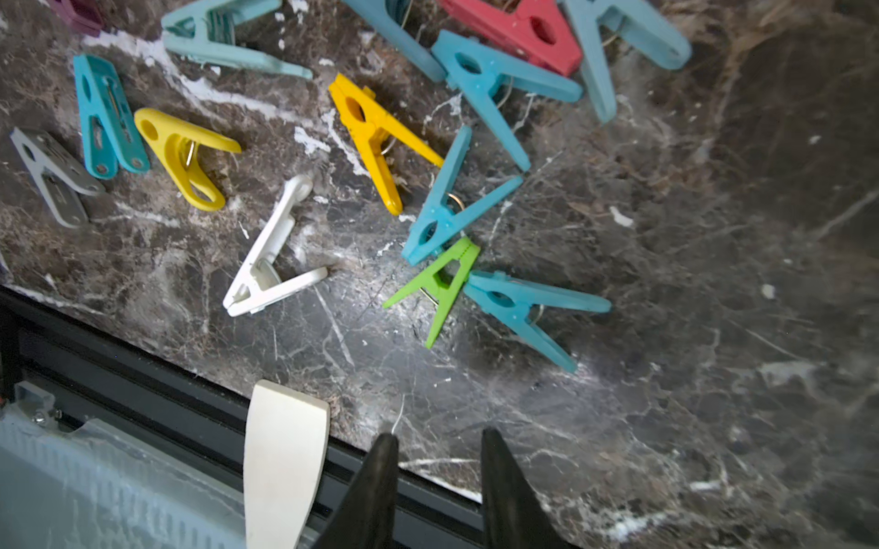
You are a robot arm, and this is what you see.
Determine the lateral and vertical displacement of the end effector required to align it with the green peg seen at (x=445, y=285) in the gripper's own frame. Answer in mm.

right 2 mm / up 22 mm

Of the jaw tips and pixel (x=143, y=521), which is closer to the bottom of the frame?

pixel (x=143, y=521)

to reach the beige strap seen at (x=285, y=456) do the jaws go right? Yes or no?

no

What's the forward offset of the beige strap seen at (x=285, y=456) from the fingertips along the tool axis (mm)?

~50 mm

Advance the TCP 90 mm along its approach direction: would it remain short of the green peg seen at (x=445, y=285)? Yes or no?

no

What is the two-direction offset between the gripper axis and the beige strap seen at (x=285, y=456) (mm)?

left 88 mm / down 78 mm

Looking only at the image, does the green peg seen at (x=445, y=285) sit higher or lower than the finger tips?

higher

